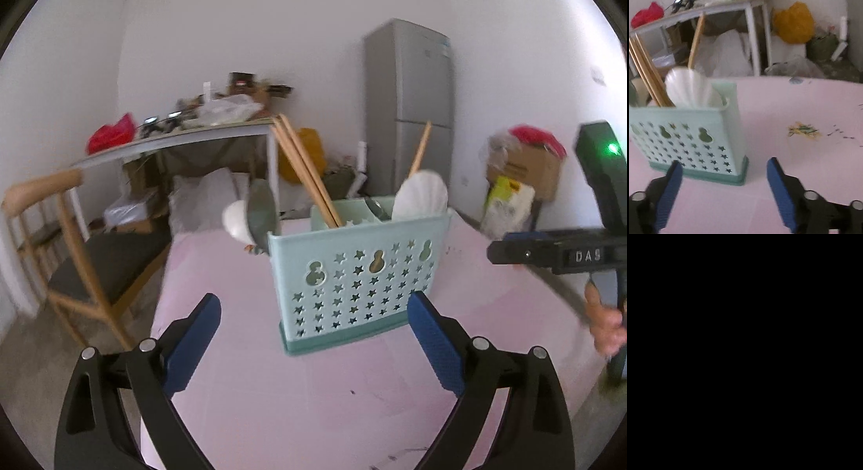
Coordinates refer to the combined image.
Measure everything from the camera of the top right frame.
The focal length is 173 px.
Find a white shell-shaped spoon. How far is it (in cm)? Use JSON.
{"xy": [689, 89], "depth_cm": 17.1}
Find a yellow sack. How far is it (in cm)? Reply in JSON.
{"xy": [795, 22], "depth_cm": 129.0}
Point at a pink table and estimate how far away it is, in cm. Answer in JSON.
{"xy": [809, 131], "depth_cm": 29.9}
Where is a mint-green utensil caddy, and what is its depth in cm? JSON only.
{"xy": [686, 142], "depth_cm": 21.8}
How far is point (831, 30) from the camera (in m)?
1.426
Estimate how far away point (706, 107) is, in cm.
17.3
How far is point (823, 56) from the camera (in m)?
1.501
